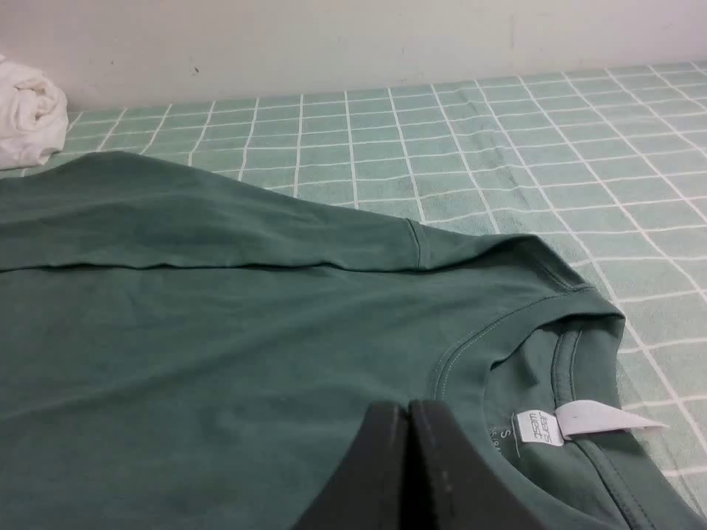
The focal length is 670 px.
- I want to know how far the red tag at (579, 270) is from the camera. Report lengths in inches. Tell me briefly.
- I don't see any red tag in this image.
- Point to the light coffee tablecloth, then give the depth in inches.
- No light coffee tablecloth in view, so I can't say.
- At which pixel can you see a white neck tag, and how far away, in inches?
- (540, 426), 12.1 inches
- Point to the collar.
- (490, 338)
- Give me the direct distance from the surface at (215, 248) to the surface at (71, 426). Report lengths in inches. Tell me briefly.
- It comes to 6.5 inches.
